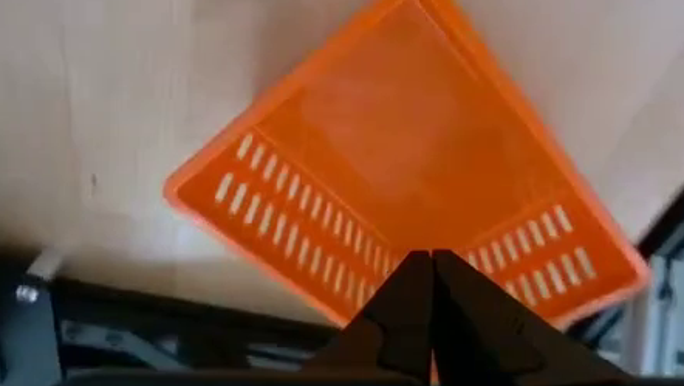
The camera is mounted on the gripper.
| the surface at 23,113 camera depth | 8.6 in |
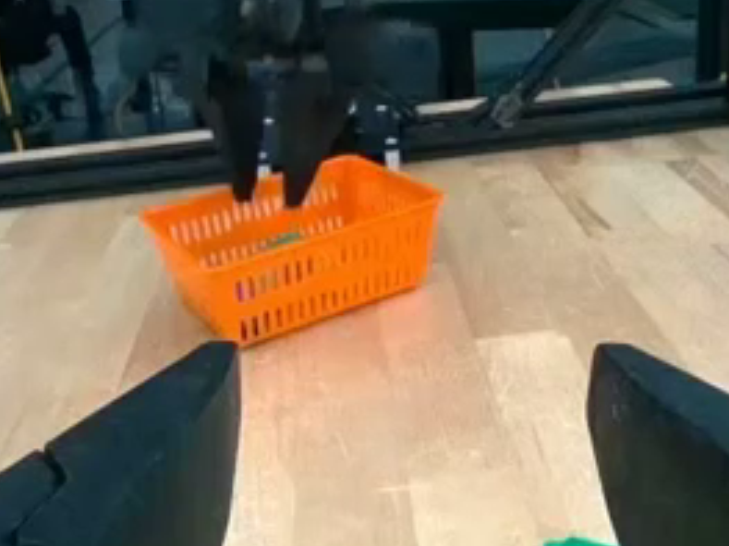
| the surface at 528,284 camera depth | 20.9 in |
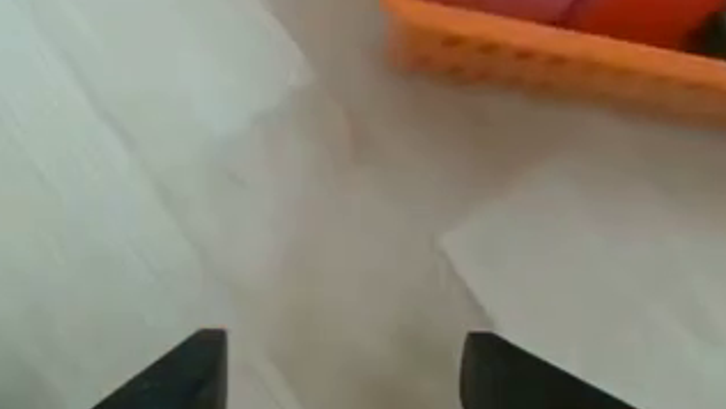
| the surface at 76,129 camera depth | 6.5 in |
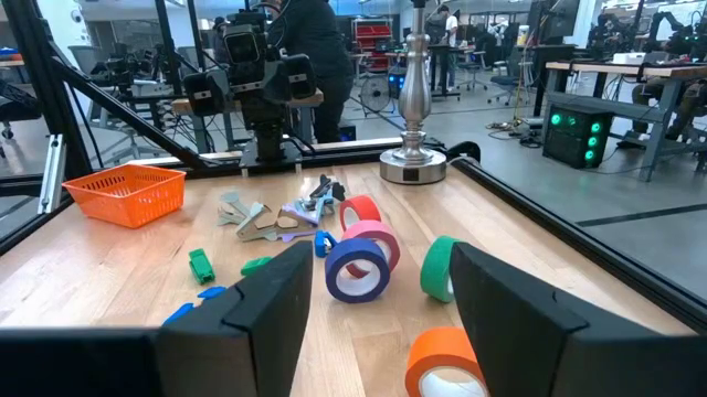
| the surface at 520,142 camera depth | 158.7 in |
